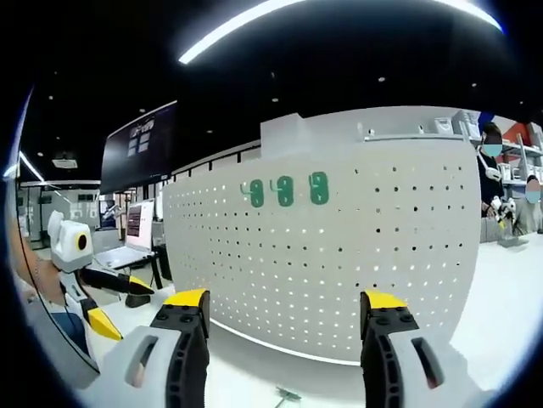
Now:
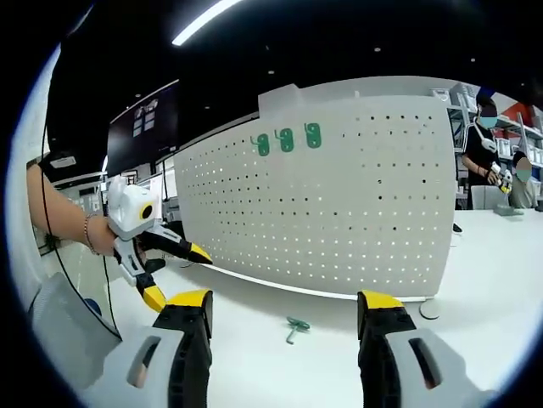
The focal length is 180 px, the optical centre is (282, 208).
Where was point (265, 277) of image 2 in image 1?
[254, 334]
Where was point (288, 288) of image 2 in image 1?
[279, 348]
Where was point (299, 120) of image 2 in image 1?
[302, 169]
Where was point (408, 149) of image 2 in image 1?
[431, 209]
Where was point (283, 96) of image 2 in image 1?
[287, 126]
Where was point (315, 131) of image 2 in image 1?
[321, 182]
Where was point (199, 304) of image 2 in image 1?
on the gripper
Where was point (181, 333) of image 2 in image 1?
on the gripper
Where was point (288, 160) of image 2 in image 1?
[287, 216]
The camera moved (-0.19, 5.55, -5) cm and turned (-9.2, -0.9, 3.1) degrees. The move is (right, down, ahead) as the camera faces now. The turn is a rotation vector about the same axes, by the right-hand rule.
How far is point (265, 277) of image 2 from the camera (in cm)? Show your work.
In image 1: (254, 334)
Lens distortion: too large to triangulate
Depth ≈ 40.7 cm
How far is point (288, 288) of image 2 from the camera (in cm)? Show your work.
In image 1: (279, 348)
Lens distortion: too large to triangulate
Depth ≈ 38.0 cm
